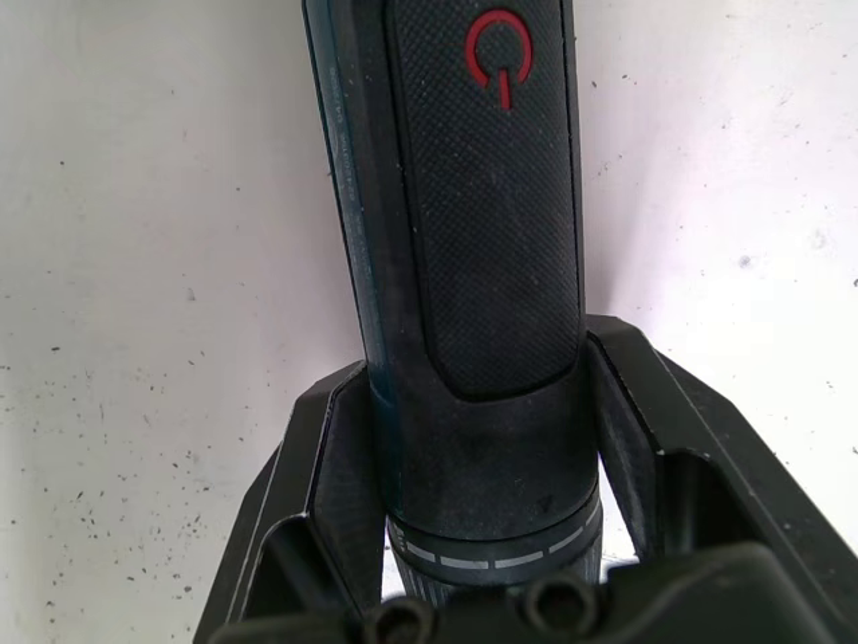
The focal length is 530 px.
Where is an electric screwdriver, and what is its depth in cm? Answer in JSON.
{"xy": [448, 97], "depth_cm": 6.4}
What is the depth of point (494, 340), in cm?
7.4
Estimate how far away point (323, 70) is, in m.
0.067
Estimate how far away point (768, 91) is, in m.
0.095
